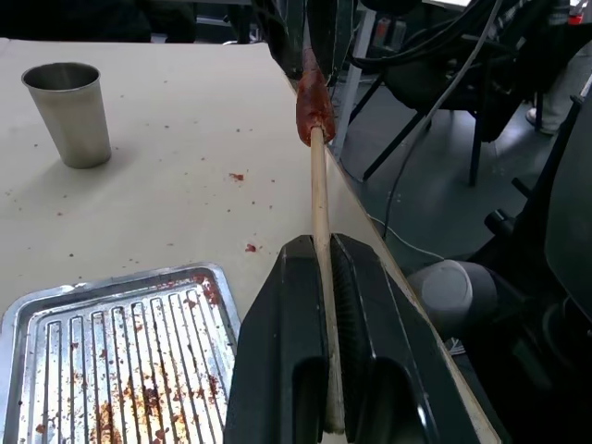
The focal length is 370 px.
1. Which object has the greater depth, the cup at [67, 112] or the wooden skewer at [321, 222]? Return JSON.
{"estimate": "cup"}
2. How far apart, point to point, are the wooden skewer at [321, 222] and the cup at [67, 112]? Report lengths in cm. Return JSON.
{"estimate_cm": 31.2}
